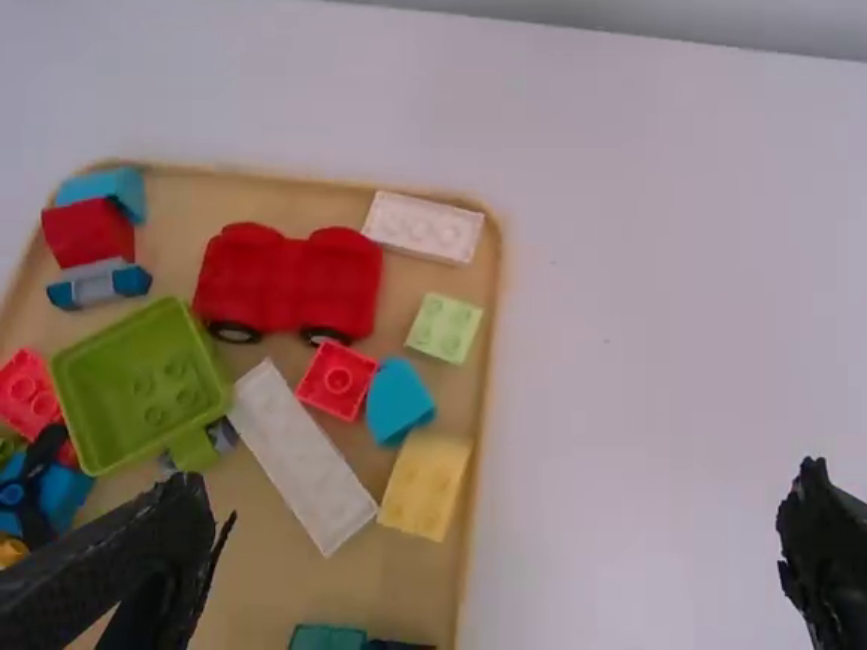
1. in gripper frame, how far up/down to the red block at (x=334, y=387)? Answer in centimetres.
9.4cm down
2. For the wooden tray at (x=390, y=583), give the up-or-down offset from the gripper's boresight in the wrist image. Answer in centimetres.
17.0cm down
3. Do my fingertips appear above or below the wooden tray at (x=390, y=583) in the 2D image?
above
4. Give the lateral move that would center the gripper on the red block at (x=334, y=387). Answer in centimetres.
7.8cm to the left
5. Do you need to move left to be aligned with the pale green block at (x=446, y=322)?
yes
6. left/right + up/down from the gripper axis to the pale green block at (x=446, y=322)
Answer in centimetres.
2.4cm to the left, then 7.3cm down
